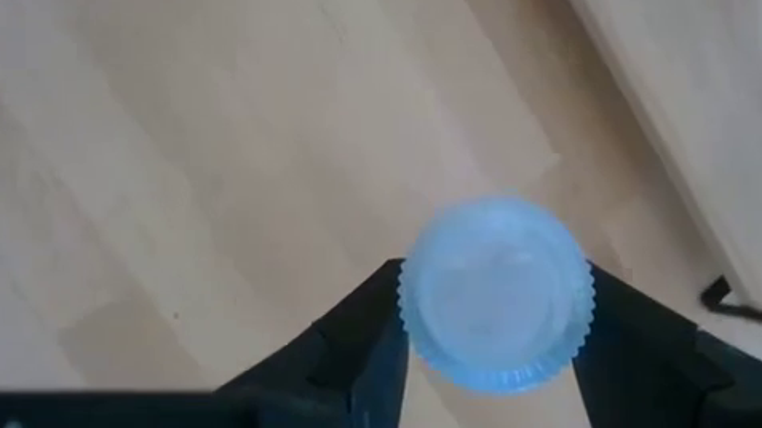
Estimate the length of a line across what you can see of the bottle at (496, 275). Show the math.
Actual span ≈ 3.1 cm
Opposite edges: (496, 198), (496, 393)
Span in pixels = 393 − 198 = 195 px
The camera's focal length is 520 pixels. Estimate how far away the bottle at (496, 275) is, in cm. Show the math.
Depth = focal length × actual span / span in pixels = 520 × 3.1 / 195 = 8.3 cm
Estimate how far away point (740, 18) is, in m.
0.295
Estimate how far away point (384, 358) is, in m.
0.074
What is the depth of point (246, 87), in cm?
28.1
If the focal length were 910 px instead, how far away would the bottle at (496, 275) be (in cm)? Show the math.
Depth = focal length × actual span / span in pixels = 910 × 3.1 / 195 = 14.5 cm
